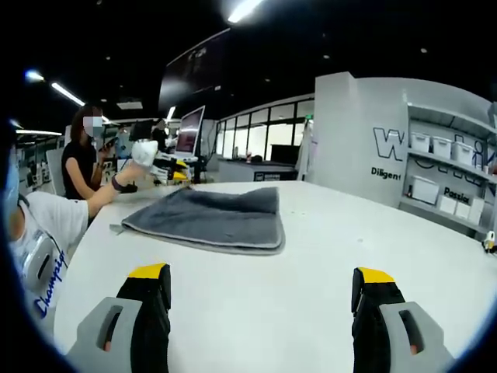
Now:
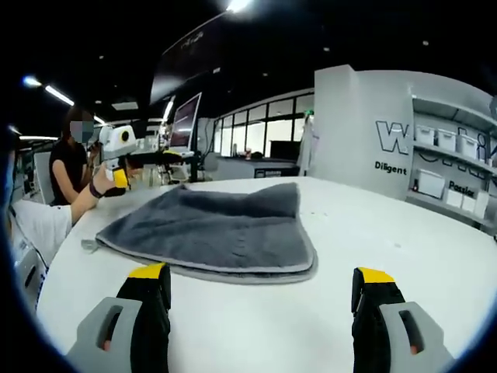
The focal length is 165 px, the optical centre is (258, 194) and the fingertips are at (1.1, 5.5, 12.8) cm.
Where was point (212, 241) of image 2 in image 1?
[211, 226]
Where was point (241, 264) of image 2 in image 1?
[229, 240]
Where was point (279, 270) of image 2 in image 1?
[253, 245]
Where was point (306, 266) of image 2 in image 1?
[274, 245]
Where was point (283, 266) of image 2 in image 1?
[256, 243]
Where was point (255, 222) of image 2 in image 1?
[244, 216]
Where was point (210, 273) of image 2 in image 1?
[207, 246]
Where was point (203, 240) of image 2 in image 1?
[205, 226]
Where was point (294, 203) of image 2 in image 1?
[274, 203]
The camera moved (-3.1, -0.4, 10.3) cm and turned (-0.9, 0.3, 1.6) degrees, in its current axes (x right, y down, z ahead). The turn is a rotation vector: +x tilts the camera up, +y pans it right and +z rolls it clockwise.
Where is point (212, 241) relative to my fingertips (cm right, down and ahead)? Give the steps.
In image 1: (211, 226)
Lens distortion: small
With the camera's turn undone = (211, 226) rotated by (0.9, -0.3, -1.6) degrees = (211, 225)
Shift in y = 225 - 241 = -16 px
Pixels from centre = 225 - 194 = 31 px
Depth = (focal length * move down - pixels from centre * move ahead) / shift = (165 * (-0.4) - 31 * 10.3) / (-16) = (-66 - 319.3) / (-16) = -385.3 / (-16) = 24.1 cm
Right of the camera ~ -7.1 cm
Down from the camera ~ 7.2 cm
Offset = (right, down, depth) - fingertips = (-7.1, 7.2, 24.1) - (1.1, 5.5, 12.8) = (-8.2, 1.7, 11.3) cm
Would closing now pinch that exact spot? no
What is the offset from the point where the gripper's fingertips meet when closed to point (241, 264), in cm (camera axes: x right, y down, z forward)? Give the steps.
In image 1: (229, 240)
Lens distortion: small
With the camera's turn undone = (229, 240) rotated by (0.9, -0.3, -1.6) degrees = (229, 238)
Shift in y = 238 - 264 = -26 px
Pixels from centre = 238 - 194 = 44 px
Depth = (focal length * move down - pixels from centre * move ahead) / shift = (165 * (-0.4) - 44 * 10.3) / (-26) = (-66 - 453.2) / (-26) = -519.2 / (-26) = 20.0 cm
Right of the camera ~ -2.2 cm
Down from the camera ~ 9.1 cm
Offset = (right, down, depth) - fingertips = (-2.2, 9.1, 20.0) - (1.1, 5.5, 12.8) = (-3.3, 3.6, 7.2) cm
Would closing now pinch that exact spot? no
